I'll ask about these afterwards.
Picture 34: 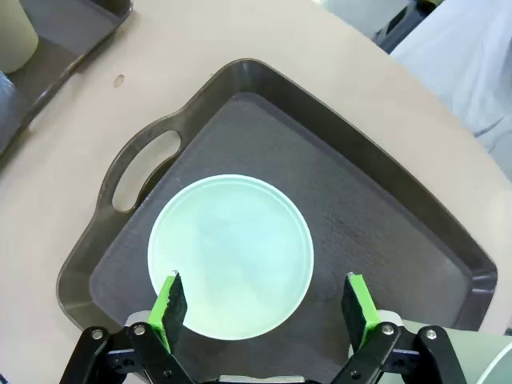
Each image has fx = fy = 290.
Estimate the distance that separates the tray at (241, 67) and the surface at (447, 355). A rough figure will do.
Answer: 0.26 meters
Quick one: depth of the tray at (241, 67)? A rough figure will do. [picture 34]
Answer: 0.25 meters
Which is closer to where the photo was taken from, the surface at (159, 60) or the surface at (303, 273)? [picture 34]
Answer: The surface at (303, 273)
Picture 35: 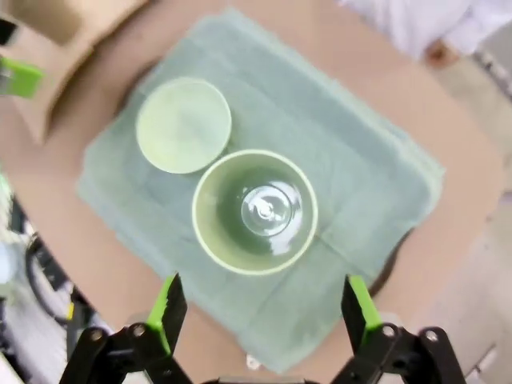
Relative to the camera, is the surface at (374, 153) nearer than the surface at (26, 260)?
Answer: Yes
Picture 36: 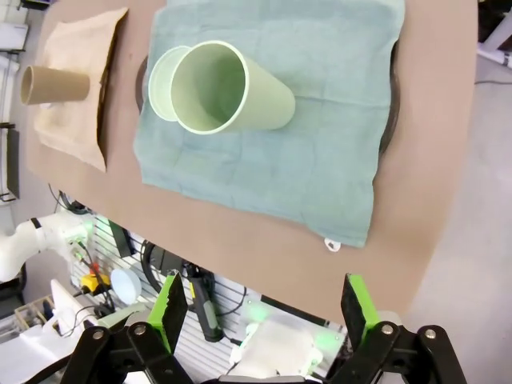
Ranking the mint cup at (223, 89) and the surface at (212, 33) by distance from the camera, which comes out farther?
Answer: The surface at (212, 33)
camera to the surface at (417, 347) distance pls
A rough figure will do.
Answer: 0.08 meters
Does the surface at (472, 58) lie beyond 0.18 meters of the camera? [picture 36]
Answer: Yes
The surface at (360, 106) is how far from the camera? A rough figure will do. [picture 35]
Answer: 0.35 meters
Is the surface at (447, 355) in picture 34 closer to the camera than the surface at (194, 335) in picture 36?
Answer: Yes
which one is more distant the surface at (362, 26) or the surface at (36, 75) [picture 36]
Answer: The surface at (36, 75)
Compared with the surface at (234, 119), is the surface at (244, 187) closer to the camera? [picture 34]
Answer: Yes
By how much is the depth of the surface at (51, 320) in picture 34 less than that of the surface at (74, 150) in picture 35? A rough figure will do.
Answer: 0.18 meters
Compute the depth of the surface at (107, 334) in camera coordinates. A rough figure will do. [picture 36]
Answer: 0.08 meters
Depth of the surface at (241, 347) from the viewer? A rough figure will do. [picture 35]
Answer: 0.36 meters
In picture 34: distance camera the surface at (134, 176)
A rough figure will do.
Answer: 0.24 meters
